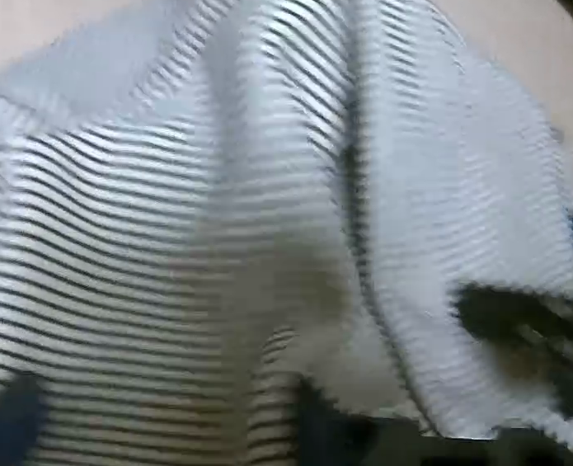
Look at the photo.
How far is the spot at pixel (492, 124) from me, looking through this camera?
approx. 0.242 m
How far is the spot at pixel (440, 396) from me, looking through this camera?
approx. 0.183 m
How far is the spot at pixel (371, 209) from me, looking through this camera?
approx. 0.191 m
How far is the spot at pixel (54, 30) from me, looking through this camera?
approx. 0.239 m
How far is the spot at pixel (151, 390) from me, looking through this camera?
approx. 0.147 m
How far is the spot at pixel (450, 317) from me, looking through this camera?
approx. 0.195 m
